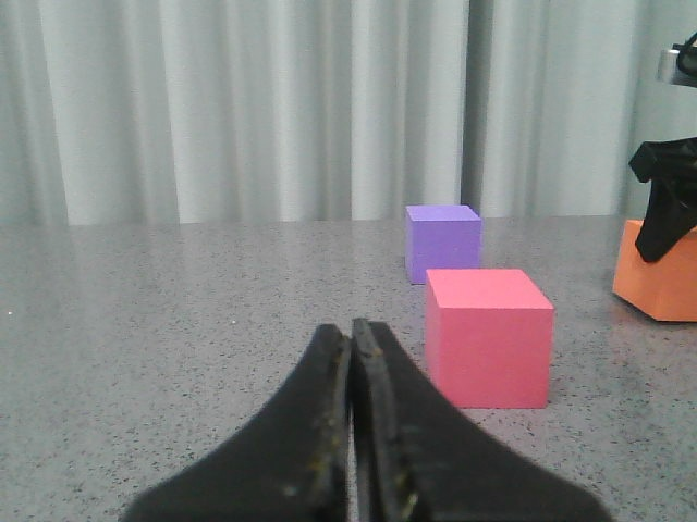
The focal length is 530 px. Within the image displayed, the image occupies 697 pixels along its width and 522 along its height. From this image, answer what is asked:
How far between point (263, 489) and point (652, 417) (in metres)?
0.297

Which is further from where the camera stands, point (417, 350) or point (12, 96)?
point (12, 96)

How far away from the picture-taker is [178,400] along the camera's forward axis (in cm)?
31.1

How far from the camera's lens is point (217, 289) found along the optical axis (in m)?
0.483

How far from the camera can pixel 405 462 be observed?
0.064m

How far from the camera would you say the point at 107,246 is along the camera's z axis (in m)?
0.625

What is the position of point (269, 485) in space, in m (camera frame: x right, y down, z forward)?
(-0.009, 0.027, 0.058)

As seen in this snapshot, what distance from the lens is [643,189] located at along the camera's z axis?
752 millimetres

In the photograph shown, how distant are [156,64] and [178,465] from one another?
0.563m

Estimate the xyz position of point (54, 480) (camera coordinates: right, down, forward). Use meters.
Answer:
(-0.137, 0.113, 0.251)

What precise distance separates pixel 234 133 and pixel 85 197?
0.212 metres

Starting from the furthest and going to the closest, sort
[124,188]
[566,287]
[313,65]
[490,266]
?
[124,188] → [313,65] → [490,266] → [566,287]

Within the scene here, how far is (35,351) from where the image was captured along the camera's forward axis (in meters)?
0.375

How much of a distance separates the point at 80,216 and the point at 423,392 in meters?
0.725

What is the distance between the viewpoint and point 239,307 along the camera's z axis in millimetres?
441

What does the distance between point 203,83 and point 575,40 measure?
476 millimetres

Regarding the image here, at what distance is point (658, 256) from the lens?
1.270 feet

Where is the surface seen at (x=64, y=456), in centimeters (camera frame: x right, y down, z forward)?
(-14.1, 10.9, 26.7)

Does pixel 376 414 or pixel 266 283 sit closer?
pixel 376 414

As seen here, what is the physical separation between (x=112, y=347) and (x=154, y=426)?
0.364ft

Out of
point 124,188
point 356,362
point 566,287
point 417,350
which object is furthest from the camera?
point 124,188

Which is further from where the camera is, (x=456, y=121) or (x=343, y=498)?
(x=456, y=121)

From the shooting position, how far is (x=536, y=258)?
0.550 m
